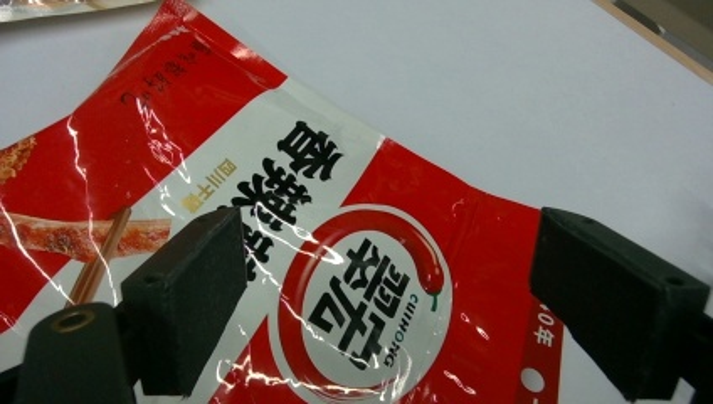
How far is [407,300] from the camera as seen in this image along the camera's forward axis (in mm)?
141

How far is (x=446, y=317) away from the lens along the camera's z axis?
0.140 m

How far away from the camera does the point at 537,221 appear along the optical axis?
0.558 ft

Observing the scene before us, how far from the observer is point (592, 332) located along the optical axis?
0.076 m

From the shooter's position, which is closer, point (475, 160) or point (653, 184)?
point (475, 160)

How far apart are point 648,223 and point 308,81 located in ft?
0.679

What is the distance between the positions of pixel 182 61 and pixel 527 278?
17.1 centimetres

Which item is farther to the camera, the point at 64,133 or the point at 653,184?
the point at 653,184

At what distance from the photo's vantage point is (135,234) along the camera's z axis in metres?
0.118

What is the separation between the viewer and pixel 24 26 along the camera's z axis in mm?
166

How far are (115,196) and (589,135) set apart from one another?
0.850ft

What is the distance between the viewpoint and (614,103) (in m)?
0.261

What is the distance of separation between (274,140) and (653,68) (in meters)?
0.330

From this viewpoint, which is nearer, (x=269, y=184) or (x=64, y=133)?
(x=64, y=133)

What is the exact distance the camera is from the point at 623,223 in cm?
20.2

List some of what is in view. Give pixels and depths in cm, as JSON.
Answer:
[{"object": "red bag", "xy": [353, 278], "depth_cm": 14.0}]

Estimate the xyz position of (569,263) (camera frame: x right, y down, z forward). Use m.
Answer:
(0.048, 0.014, 0.082)

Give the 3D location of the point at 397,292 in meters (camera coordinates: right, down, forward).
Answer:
(0.016, 0.035, 0.142)
